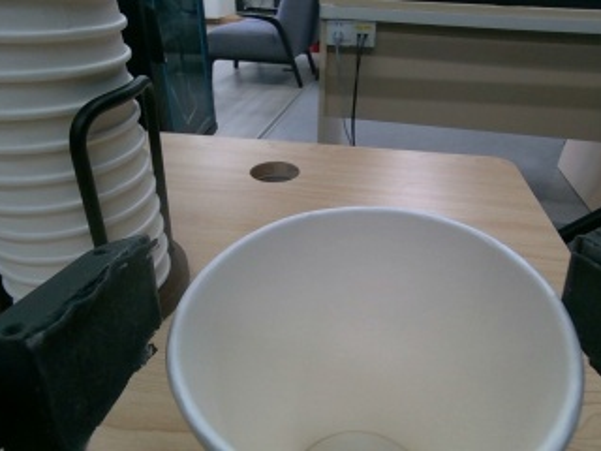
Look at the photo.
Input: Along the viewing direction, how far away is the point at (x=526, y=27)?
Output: 126.4 centimeters
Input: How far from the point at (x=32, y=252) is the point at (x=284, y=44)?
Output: 322.0 centimeters
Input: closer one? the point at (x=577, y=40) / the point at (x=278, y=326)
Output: the point at (x=278, y=326)
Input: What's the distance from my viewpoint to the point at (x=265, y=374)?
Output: 11.4 centimeters
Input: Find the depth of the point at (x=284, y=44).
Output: 310.2 centimeters
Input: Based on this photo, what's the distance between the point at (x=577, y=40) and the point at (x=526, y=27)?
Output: 19.0 centimeters
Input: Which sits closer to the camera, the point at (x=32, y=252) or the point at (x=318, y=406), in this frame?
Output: the point at (x=318, y=406)
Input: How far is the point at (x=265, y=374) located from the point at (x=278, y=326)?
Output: 1.4 centimeters
